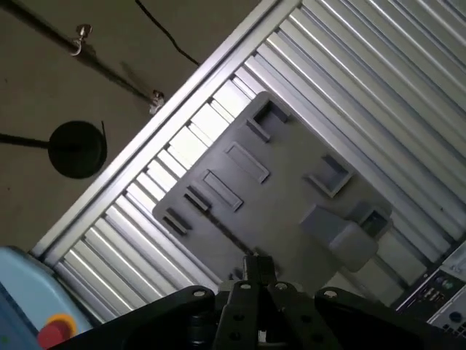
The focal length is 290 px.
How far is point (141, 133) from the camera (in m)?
0.36
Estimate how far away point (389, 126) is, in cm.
34.8
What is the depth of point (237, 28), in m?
0.35
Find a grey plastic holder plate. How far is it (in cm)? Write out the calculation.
Pixel: (246, 195)
Opposite edges: (207, 150), (336, 269)
Span in the image = sqrt((336 - 207)**2 + (269 - 150)**2) = 176 px
Real span ~ 21.4 cm
Depth = focal length * real span / span in the image = 290 * 21.4 / 176 = 35.3 cm
